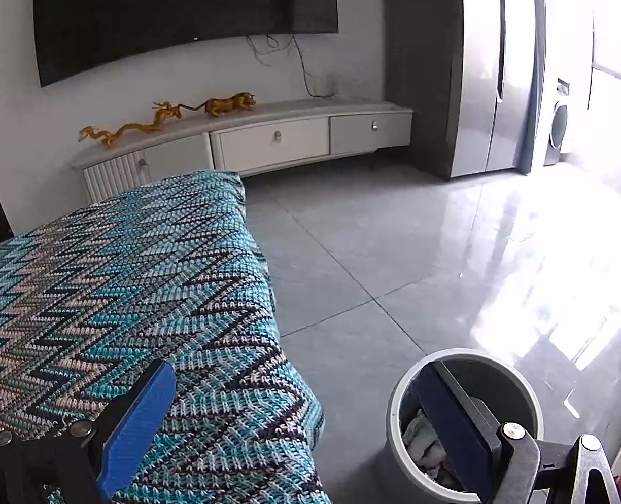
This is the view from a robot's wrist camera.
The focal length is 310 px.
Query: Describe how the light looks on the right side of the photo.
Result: Bright light washes out the right side and reflects strongly off the glossy floor.
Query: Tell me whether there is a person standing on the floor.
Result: No, there isn't.
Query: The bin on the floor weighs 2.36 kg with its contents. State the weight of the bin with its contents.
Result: 2.36 kg
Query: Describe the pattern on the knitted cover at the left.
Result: It has a zigzag pattern in blue, black, grey and pale tones.
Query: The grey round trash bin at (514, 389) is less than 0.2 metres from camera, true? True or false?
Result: false
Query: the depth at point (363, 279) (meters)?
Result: approximately 0.984 metres
